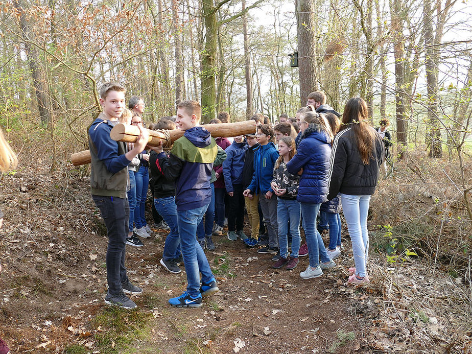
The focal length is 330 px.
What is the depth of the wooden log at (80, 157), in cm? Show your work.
Opposite edges: (70, 160), (90, 155)
Physical size ≈ 26.8 cm
Size in the image = √((90 - 70)² + (160 - 155)²) = 21 px
Depth = focal length · physical size / size in the image = 330 · 26.8 / 21 = 421.1 cm
